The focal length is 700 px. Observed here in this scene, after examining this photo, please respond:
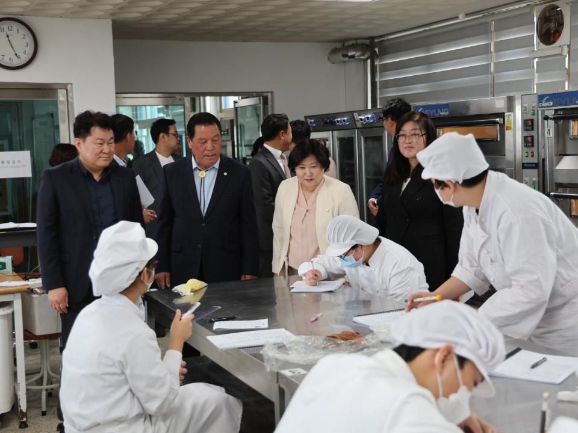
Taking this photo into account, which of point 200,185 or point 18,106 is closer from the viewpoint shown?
point 200,185

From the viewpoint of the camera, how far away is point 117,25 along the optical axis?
654cm

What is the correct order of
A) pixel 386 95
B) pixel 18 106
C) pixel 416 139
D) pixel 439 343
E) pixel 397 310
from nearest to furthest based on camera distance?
pixel 439 343 < pixel 397 310 < pixel 416 139 < pixel 18 106 < pixel 386 95

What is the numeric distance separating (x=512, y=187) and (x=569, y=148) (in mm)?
2718

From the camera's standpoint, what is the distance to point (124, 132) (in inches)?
184

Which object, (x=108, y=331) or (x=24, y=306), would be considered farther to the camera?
(x=24, y=306)

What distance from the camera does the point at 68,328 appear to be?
11.4 feet

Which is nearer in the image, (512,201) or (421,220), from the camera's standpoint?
(512,201)

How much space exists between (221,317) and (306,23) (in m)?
4.71

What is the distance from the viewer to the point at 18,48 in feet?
19.4

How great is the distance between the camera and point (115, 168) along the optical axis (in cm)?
356

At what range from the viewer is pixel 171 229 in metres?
3.88

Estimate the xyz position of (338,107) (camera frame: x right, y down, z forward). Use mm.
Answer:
(588, -1309, 8361)

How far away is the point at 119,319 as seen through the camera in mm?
2223

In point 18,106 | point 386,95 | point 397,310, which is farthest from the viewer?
point 386,95

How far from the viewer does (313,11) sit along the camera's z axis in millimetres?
6282

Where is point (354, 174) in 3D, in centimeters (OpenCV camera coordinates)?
(65, -41, 690)

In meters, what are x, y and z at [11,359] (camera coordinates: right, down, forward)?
(-1.54, 0.79, 3.85)

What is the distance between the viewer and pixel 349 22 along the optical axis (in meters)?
6.92

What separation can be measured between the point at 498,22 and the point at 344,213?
3536 millimetres

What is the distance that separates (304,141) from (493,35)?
345cm

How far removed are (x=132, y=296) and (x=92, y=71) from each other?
4.33 m

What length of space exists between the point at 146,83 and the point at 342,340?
5.78 metres
